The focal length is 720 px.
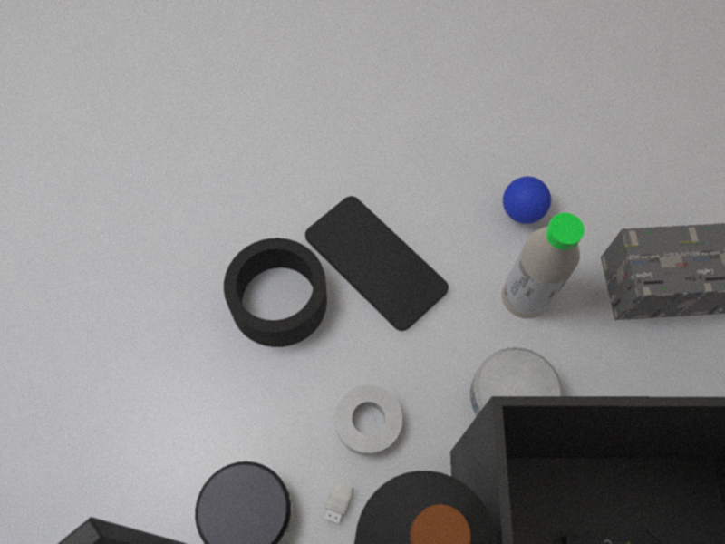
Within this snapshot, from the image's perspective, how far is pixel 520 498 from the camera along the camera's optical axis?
67.8 centimetres

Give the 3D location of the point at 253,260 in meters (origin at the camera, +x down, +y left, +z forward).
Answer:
(-0.011, 0.110, 0.733)

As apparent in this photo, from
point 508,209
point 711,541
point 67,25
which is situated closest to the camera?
point 711,541

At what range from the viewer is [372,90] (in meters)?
0.866

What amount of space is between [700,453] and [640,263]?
0.608 feet

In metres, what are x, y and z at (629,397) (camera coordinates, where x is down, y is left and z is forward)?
(0.086, -0.183, 0.497)

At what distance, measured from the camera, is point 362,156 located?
82.9 cm

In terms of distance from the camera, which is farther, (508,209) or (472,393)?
(508,209)

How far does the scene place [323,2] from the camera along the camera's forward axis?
91.9cm

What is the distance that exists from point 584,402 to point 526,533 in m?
0.228

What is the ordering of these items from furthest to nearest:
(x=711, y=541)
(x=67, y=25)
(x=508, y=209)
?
(x=67, y=25) > (x=508, y=209) > (x=711, y=541)

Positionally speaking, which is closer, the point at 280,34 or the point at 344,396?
the point at 344,396

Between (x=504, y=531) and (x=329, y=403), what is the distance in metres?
0.284

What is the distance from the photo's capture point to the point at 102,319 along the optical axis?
2.441ft

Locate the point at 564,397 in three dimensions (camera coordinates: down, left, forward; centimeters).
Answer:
(8.6, -13.8, 49.6)

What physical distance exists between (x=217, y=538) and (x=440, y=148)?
0.478 meters

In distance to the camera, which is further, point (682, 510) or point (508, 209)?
point (508, 209)

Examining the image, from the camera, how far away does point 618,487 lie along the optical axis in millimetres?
684

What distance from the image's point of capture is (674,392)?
2.378ft

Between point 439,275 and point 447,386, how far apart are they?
0.118 m

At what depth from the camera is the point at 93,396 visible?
2.336 feet

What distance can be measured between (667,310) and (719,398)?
0.252 m

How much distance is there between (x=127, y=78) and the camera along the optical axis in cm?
86.6
